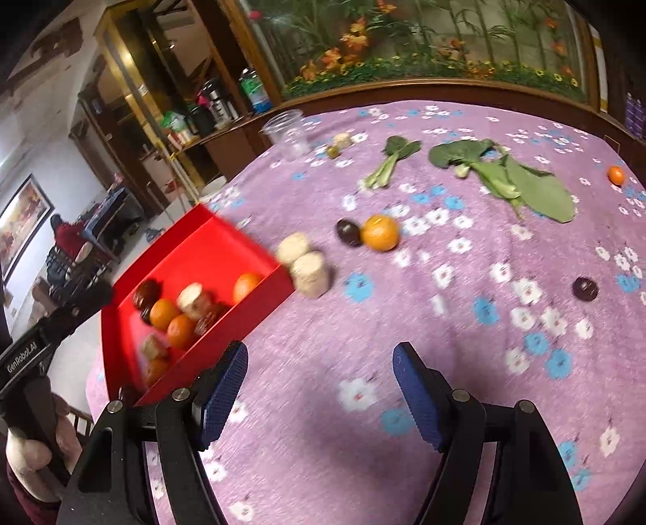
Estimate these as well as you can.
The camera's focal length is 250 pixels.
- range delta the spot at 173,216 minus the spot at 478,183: 2.408 meters
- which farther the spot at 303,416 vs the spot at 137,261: the spot at 137,261
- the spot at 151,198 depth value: 2.938 meters
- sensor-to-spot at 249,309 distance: 0.199 meters
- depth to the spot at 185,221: 0.335 meters
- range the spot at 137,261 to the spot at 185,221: 0.099 meters
